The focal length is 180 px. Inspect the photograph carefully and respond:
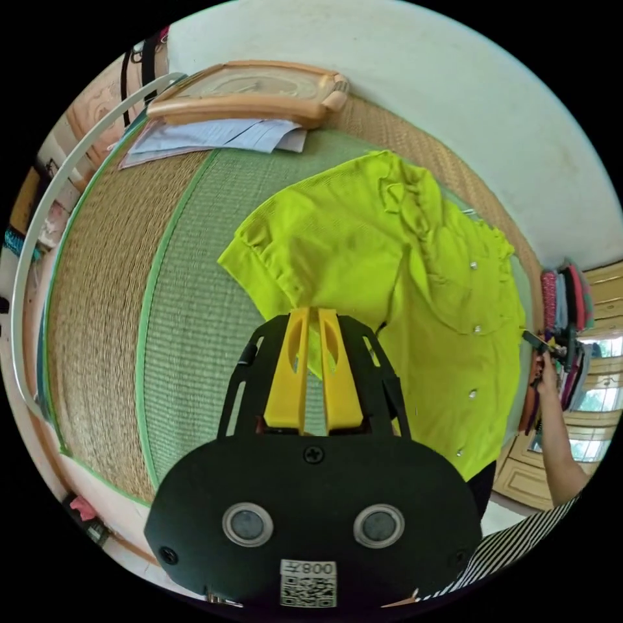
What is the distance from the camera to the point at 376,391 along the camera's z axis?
2.82 inches

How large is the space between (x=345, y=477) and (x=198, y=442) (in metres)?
0.176

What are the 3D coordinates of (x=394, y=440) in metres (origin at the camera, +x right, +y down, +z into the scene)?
(0.027, 0.041, 0.049)

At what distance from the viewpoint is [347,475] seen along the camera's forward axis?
4.1cm

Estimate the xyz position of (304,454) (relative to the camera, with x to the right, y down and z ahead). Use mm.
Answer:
(-3, 42, 47)

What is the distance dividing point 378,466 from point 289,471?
2.7 cm

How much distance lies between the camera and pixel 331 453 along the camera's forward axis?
1.85 inches

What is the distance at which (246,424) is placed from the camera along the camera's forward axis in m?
0.060

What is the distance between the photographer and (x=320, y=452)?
0.158 feet

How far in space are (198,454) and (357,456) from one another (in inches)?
2.04

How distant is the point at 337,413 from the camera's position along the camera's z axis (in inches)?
2.52

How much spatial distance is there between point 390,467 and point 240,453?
0.154 feet

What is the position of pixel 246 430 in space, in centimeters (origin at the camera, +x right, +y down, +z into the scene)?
(-2.5, 4.2, 5.7)

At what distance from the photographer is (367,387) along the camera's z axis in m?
0.074

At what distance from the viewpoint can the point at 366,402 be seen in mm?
68

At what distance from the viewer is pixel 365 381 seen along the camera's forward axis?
76 millimetres
